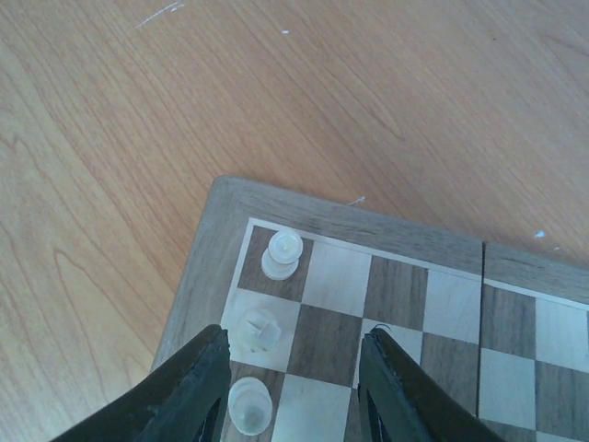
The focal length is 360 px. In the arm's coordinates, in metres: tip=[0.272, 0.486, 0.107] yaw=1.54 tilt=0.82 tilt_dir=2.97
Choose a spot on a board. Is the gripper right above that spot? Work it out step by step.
Board: pixel (503, 344)
Spot straight below the gripper: (277, 350)
Offset right in the picture ≈ 0.109 m
Offset up in the picture ≈ 0.003 m
Picture right, in the arm's axes = (cos(yaw), sin(yaw)) = (cos(1.54), sin(1.54)) = (0.031, 1.000)
Picture up, in the arm's axes = (-sin(yaw), cos(yaw)) = (-1.000, 0.031)
Move = offset right * picture right + offset up * picture up = 0.109 * (0.031, 1.000) + 0.003 * (-1.000, 0.031) = (0.000, 0.109) m
New position = tip + move = (0.272, 0.486) + (0.000, 0.109) = (0.272, 0.595) m
Length of the move = sqrt(0.000^2 + 0.109^2) = 0.109 m
Lined up (within 0.02 m)? 0.109 >= 0.02, so no
